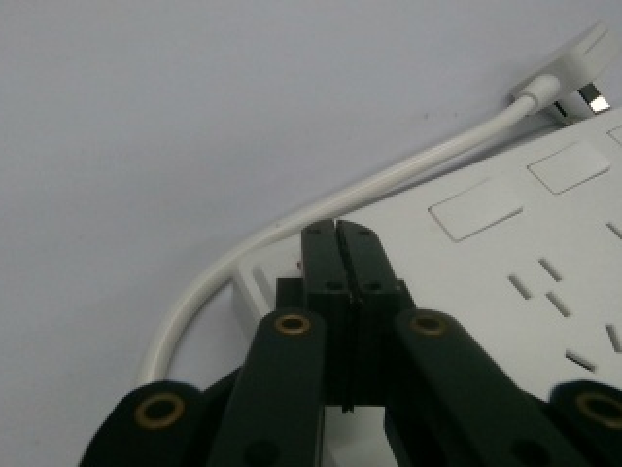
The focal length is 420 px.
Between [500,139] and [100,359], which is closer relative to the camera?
[100,359]

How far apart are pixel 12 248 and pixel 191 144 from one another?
73mm

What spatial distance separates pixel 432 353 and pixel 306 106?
0.146 meters

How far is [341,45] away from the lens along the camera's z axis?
21.5 centimetres

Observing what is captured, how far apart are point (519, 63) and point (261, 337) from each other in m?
0.225

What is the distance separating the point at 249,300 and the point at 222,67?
136 mm

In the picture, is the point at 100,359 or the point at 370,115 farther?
the point at 370,115

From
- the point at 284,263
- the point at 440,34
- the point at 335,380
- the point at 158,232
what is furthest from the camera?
the point at 440,34

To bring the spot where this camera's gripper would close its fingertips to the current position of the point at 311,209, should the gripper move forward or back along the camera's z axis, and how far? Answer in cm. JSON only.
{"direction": "forward", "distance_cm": 3.0}

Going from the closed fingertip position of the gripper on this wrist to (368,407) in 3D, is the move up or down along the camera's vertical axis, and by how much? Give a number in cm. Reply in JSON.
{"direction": "down", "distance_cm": 2.6}

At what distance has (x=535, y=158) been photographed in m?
0.152

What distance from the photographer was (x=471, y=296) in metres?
0.118

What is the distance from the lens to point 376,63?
0.692 feet

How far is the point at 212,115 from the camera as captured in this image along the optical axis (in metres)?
0.178

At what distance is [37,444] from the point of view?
4.20 inches

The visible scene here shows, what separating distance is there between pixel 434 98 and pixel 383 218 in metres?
0.101

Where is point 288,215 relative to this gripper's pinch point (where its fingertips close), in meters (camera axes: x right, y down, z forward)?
(-0.013, -0.014, 0.042)

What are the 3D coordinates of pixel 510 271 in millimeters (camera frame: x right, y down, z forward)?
(58, 11, 125)

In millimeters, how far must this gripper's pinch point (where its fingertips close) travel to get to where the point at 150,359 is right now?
57

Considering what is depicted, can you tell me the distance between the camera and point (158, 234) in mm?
144

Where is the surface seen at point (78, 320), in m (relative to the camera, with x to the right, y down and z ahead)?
(-0.071, 0.026, 0.125)

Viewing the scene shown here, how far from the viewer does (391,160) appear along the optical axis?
177 mm

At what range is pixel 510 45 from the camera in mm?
234

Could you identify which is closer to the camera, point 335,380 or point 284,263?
point 335,380

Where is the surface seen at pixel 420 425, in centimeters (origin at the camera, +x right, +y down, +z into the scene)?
(1.6, 2.9, 6.4)

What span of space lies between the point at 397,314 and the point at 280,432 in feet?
0.111

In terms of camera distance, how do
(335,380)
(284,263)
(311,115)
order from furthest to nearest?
(311,115), (284,263), (335,380)
